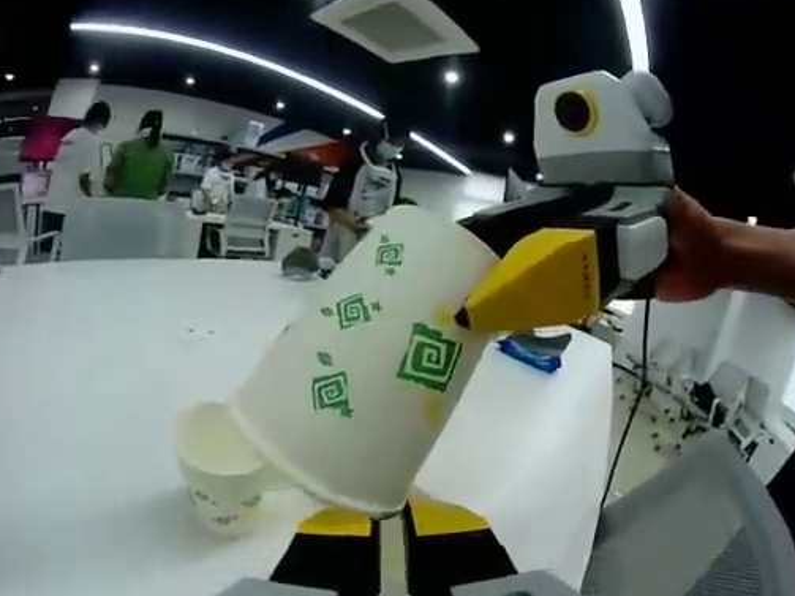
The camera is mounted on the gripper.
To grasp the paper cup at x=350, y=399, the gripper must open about 4.9 cm.
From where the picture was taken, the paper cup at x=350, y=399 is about 8.3 cm away.
